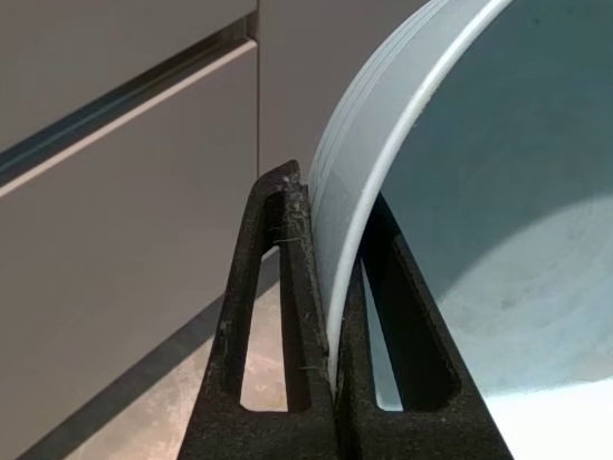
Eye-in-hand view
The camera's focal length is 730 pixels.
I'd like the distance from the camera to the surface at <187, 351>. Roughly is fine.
Somewhere near 89 cm.

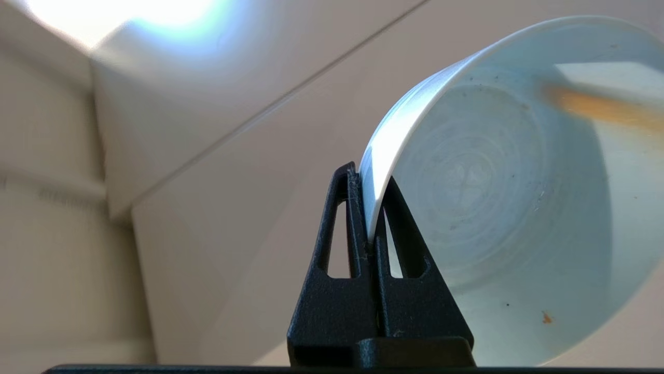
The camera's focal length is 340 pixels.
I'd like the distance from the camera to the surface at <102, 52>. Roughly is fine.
Somewhere near 58 cm.

